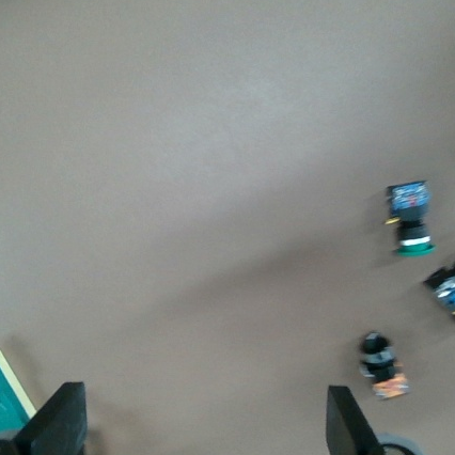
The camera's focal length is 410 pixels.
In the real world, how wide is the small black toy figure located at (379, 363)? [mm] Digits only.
39
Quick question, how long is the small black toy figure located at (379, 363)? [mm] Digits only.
77
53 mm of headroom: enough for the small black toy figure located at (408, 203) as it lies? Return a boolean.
true
